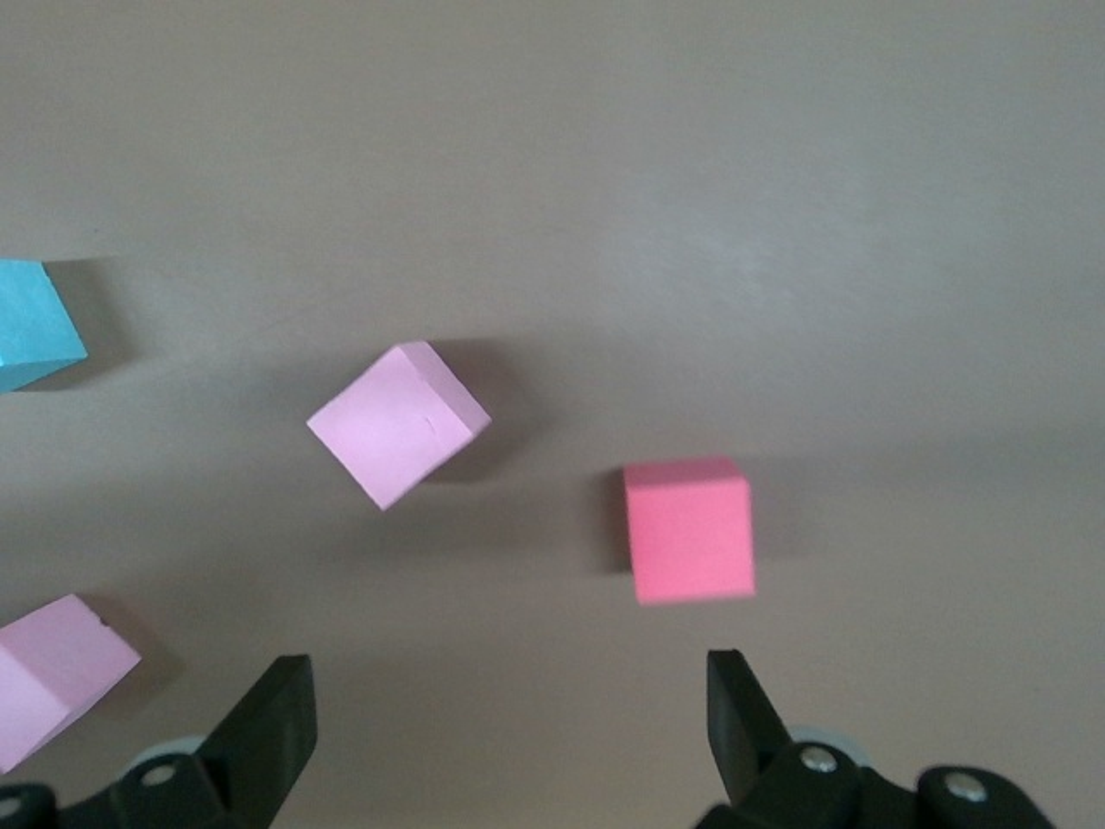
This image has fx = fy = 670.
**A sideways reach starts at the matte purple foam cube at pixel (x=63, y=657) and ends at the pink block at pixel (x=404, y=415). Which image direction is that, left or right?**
right

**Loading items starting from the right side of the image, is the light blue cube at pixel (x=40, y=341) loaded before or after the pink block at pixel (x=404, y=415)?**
after

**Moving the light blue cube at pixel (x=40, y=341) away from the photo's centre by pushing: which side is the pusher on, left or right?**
right

